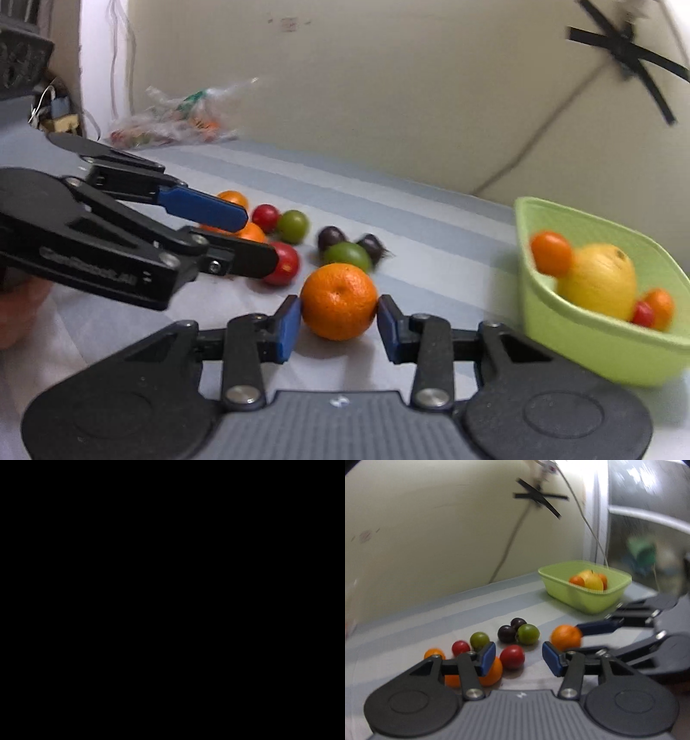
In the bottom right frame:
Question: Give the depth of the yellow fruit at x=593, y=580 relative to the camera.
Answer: Around 281mm

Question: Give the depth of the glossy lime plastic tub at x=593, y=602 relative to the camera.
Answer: Around 252mm

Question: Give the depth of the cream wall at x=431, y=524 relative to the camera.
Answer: Around 308mm

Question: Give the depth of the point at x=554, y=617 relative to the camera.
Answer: Around 276mm

